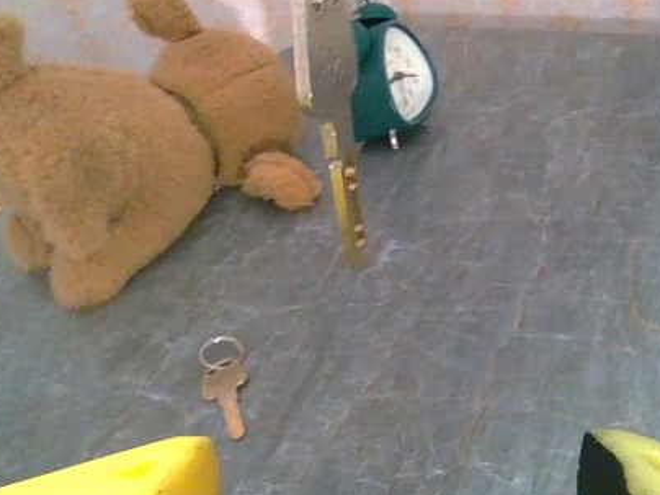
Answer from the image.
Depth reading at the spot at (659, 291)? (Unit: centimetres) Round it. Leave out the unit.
30

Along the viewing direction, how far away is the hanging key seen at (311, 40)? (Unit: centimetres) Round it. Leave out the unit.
10

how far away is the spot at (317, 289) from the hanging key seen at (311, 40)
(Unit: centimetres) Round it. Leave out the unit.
28

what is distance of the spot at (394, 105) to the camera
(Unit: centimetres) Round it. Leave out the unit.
46

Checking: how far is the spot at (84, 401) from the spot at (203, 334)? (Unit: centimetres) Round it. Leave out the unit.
7

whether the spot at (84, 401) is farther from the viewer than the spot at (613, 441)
yes

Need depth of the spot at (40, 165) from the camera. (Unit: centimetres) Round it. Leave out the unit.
37

